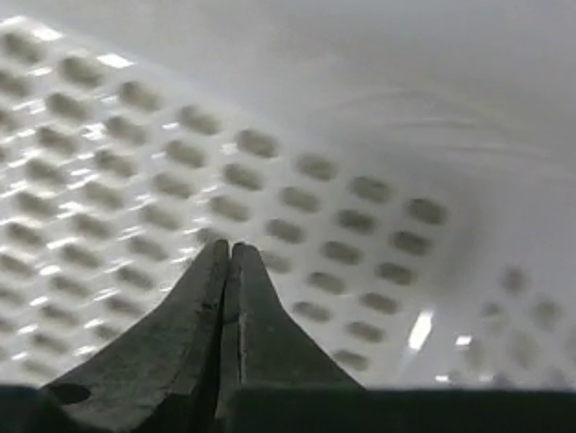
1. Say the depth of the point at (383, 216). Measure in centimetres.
19.2 cm
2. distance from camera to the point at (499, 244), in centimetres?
19.6 cm
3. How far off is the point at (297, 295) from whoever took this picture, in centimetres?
19.9 cm
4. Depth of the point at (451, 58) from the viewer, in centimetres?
18.2 cm
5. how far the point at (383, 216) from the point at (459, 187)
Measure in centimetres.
2.1 cm
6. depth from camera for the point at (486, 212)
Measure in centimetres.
19.3 cm
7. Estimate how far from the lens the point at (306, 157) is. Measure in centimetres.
18.7 cm
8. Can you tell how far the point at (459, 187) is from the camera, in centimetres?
19.0 cm
